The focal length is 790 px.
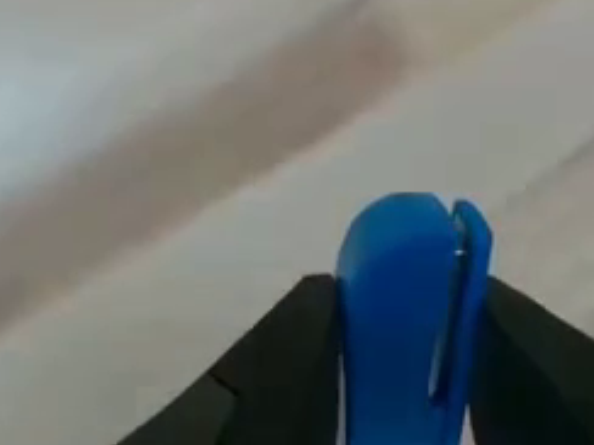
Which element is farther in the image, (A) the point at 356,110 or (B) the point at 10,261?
(A) the point at 356,110

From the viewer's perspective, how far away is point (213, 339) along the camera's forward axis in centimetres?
20.6

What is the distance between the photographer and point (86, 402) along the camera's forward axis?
19.7 cm

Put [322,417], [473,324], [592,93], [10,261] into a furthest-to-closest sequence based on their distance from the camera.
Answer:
[592,93] > [10,261] > [473,324] > [322,417]

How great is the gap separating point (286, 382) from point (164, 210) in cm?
13.6

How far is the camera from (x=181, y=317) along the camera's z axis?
20.4 centimetres

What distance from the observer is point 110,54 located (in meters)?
0.20

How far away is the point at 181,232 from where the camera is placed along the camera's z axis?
0.673 ft

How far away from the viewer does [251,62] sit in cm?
21.3

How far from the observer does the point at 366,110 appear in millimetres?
221

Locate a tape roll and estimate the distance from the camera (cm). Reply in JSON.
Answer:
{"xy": [400, 351], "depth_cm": 10.0}

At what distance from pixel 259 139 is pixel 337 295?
0.12 m

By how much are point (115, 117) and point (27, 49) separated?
2.7cm

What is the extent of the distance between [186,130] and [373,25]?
0.06m

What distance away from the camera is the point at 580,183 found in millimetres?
240

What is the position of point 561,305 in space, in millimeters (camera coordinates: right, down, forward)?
(80, 25, 236)

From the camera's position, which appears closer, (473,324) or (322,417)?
(322,417)

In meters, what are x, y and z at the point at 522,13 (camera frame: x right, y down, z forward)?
(0.070, -0.065, 0.238)
